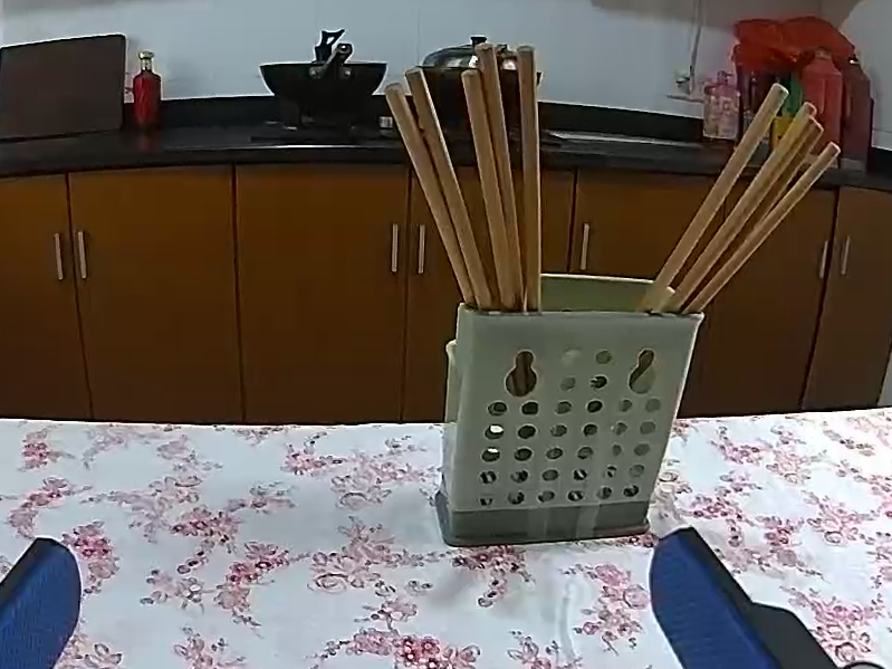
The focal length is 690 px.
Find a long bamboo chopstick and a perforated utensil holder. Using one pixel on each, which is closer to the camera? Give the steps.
Long bamboo chopstick: pixel (817, 163), depth ≈ 26.7 cm
Perforated utensil holder: pixel (564, 400), depth ≈ 34.8 cm
Depths: 26.7 < 34.8
Closer to the camera: long bamboo chopstick
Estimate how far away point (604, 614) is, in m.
0.315
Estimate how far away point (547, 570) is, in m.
0.353
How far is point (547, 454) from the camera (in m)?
0.362
